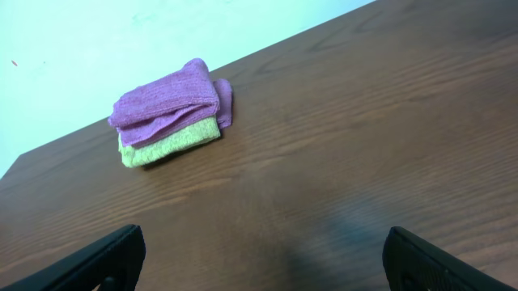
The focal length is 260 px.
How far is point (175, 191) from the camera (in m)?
0.350
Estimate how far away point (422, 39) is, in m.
0.410
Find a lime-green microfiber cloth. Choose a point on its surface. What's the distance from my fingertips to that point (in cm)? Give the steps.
Where the fingertips would meet: at (258, 238), depth ≈ 9.5 cm
Lime-green microfiber cloth: at (200, 132), depth ≈ 37.7 cm
Forward = object depth - fingertip depth = 37.7 - 9.5 = 28.2 cm
Right of the fingertips ≈ -8.6 cm
Down from the fingertips ≈ -5.2 cm
Straight-line distance = √(forward² + right² + down²) = √(28.2² + (-8.6)² + (-5.2)²) = 29.9 cm
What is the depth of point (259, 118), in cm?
40.5
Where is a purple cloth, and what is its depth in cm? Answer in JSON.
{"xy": [170, 103], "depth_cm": 35.5}
